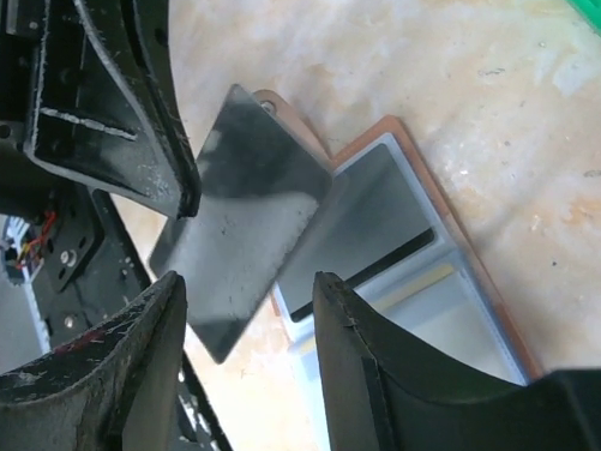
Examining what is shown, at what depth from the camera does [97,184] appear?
0.203 meters

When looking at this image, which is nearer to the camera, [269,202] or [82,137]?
[269,202]

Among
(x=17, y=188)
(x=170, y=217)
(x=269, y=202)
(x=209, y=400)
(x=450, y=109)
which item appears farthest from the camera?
(x=17, y=188)

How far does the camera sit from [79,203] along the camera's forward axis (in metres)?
0.408

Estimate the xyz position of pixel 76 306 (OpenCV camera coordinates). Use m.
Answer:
(-0.175, 0.063, 0.394)

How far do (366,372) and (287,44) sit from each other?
0.862ft

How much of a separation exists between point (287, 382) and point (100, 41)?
7.25 inches

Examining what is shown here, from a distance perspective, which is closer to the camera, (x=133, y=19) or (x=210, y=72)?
(x=133, y=19)

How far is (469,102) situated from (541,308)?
0.093 metres

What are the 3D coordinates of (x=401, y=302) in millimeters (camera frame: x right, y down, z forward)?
(43, 33, 228)

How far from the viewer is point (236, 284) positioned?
0.174 meters

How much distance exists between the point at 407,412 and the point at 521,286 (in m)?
0.165

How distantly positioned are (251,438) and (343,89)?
0.193 m

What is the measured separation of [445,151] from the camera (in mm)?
238

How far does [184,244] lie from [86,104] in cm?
7.7

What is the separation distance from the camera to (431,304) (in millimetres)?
219

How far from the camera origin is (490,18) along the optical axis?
235 mm

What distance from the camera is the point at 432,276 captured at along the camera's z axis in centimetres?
22.2

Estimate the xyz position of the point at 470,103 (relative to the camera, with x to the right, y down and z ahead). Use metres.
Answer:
(0.075, -0.054, 0.234)

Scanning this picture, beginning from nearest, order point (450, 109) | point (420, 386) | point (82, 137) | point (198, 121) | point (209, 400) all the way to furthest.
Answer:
1. point (420, 386)
2. point (82, 137)
3. point (450, 109)
4. point (209, 400)
5. point (198, 121)

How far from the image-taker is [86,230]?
396mm

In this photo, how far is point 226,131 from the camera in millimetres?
173

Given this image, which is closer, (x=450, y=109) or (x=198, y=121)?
(x=450, y=109)
